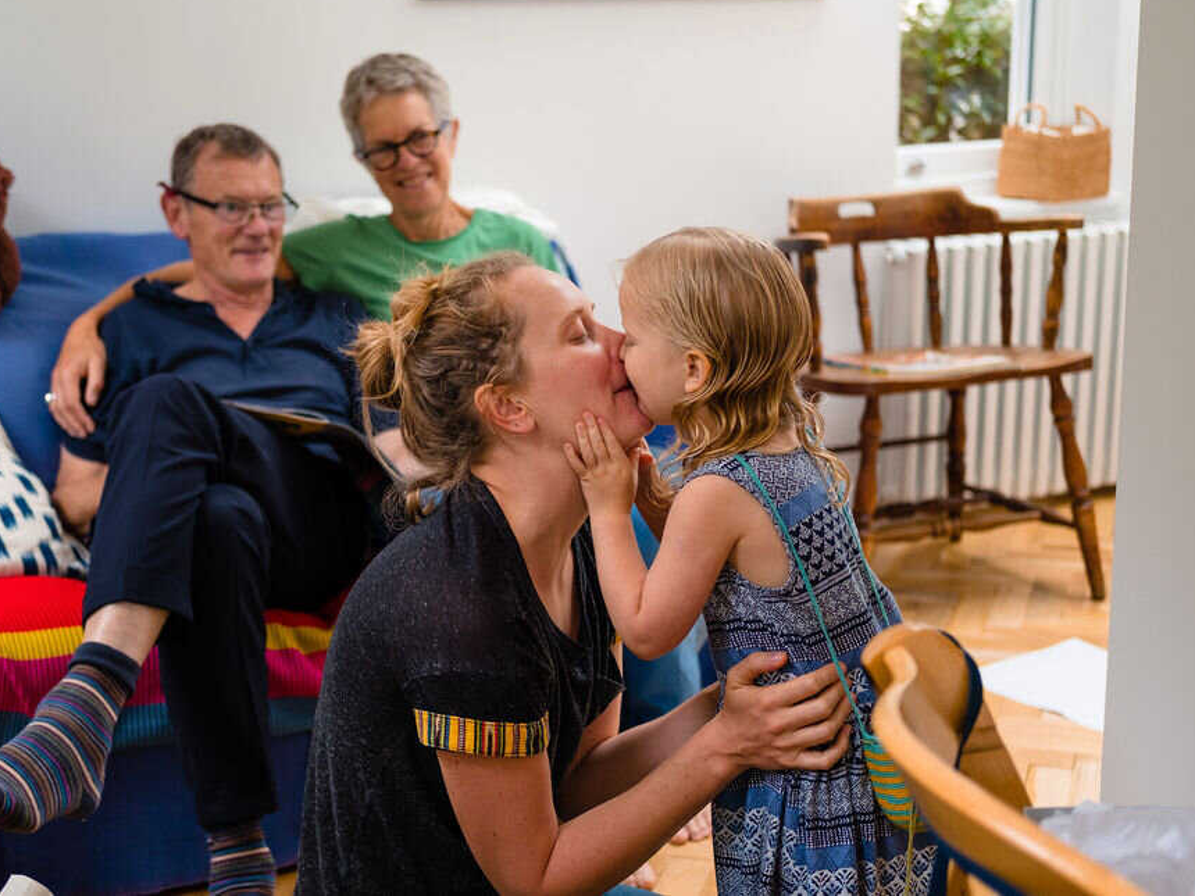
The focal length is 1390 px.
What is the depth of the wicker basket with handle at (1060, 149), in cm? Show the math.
Endpoints: (999, 152), (1111, 152)
Real size ≈ 31.0 cm
Size in the image = 1111 - 999 = 112 px
Distance = focal length * real size / size in the image = 1390 * 31.0 / 112 = 384.7 cm
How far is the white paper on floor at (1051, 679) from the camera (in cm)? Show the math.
Endpoints: (981, 665), (1105, 710)
Real size ≈ 27.1 cm
Size in the image = sqrt((1105 - 981)^2 + (710 - 665)^2) = 132 px
Distance = focal length * real size / size in the image = 1390 * 27.1 / 132 = 285.4 cm
